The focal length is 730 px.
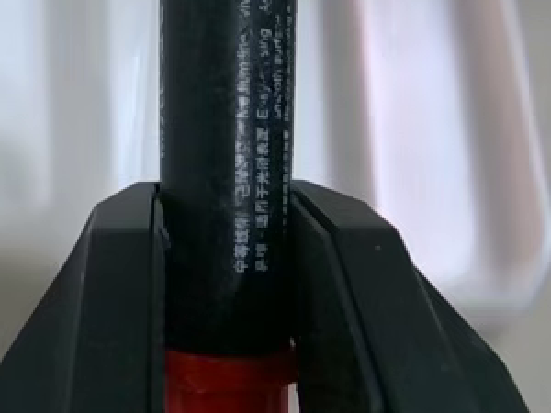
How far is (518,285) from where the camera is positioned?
0.568ft

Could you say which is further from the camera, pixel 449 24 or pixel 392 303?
pixel 449 24

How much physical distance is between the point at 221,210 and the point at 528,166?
11.7cm

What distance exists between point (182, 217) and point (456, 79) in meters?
0.125

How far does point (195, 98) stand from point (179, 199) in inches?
0.51

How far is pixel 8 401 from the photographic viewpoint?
0.203 ft

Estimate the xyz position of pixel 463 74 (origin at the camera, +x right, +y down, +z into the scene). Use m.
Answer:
(0.049, -0.035, 0.195)

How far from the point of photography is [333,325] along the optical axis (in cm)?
7.5

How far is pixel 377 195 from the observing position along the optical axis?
18.5 cm

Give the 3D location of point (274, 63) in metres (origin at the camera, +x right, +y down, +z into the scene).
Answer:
(0.000, -0.018, 0.091)

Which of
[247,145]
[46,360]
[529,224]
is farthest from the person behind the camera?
[529,224]

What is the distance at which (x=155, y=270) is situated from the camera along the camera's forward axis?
75 mm

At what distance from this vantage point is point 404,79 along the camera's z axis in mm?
195

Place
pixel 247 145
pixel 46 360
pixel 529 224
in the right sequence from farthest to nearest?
pixel 529 224, pixel 247 145, pixel 46 360

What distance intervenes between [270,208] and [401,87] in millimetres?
114

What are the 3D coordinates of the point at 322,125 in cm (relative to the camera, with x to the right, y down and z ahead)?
(1.2, -2.1, 19.1)

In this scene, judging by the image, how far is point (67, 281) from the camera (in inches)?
2.92

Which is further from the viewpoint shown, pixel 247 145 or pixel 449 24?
pixel 449 24

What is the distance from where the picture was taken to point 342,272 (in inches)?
3.02

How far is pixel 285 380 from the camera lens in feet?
0.300

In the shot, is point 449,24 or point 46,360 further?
point 449,24

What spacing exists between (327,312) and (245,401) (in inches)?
0.79
